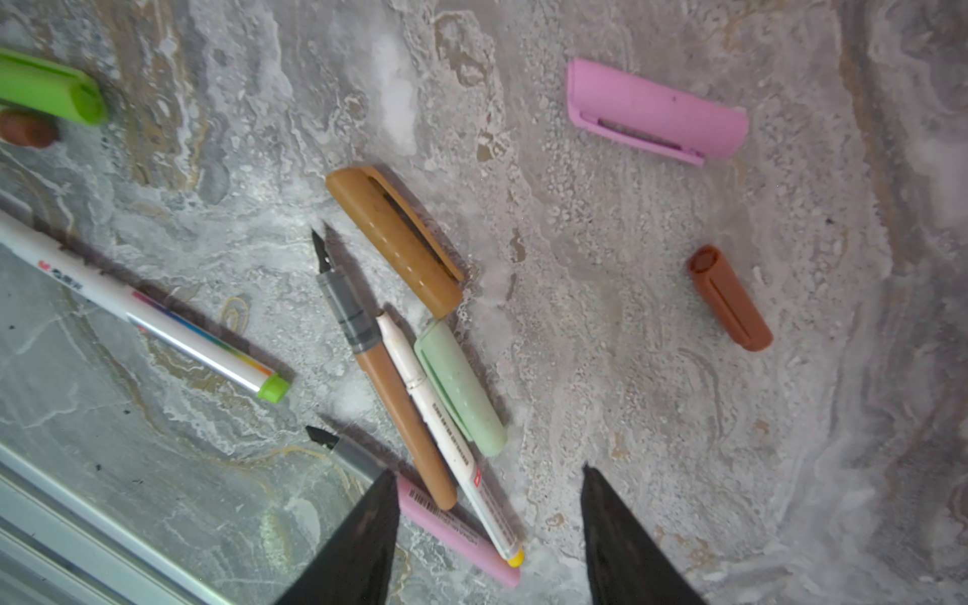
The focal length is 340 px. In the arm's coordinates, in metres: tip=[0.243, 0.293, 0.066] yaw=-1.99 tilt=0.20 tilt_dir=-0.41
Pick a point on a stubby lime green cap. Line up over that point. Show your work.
Stubby lime green cap: pixel (274, 389)
Where the gripper would land: (483, 397)
Gap right in the picture ≈ -0.084 m
Gap up in the picture ≈ 0.003 m
Picture right, in the arm's axes = (cos(yaw), sin(yaw)) = (cos(-1.99), sin(-1.99)) = (-0.407, -0.913)
Picture up, in the arm's axes = (-sin(yaw), cos(yaw)) = (0.913, -0.407)
Move = gap right × picture right + gap up × picture up = -0.084 × (-0.407, -0.913) + 0.003 × (0.913, -0.407) = (0.037, 0.075) m
Goal = tip + move = (0.243, 0.293) + (0.037, 0.075) = (0.280, 0.368) m
Distance to move = √(0.037² + 0.075²) = 0.084 m
Already lined up (within 0.02 m)? 0.084 ≥ 0.02, so no
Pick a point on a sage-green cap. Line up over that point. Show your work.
Sage-green cap: pixel (438, 351)
Where the gripper would land: (483, 397)
Gap right in the picture ≈ -0.017 m
Gap up in the picture ≈ 0.020 m
Picture right, in the arm's axes = (cos(yaw), sin(yaw)) = (cos(-1.99), sin(-1.99)) = (-0.407, -0.913)
Picture up, in the arm's axes = (-sin(yaw), cos(yaw)) = (0.913, -0.407)
Move = gap right × picture right + gap up × picture up = -0.017 × (-0.407, -0.913) + 0.020 × (0.913, -0.407) = (0.025, 0.007) m
Goal = tip + move = (0.243, 0.293) + (0.025, 0.007) = (0.268, 0.300) m
Distance to move = √(0.025² + 0.007²) = 0.026 m
Already lined up (within 0.02 m)? 0.026 ≥ 0.02, so no
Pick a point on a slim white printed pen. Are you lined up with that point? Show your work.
Slim white printed pen: pixel (109, 293)
Where the gripper would land: (483, 397)
Gap right in the picture ≈ -0.137 m
Gap up in the picture ≈ 0.041 m
Picture right, in the arm's axes = (cos(yaw), sin(yaw)) = (cos(-1.99), sin(-1.99)) = (-0.407, -0.913)
Picture up, in the arm's axes = (-sin(yaw), cos(yaw)) = (0.913, -0.407)
Move = gap right × picture right + gap up × picture up = -0.137 × (-0.407, -0.913) + 0.041 × (0.913, -0.407) = (0.093, 0.108) m
Goal = tip + move = (0.243, 0.293) + (0.093, 0.108) = (0.336, 0.401) m
Distance to move = √(0.093² + 0.108²) = 0.143 m
Lined up (within 0.02 m)? 0.143 ≥ 0.02, so no
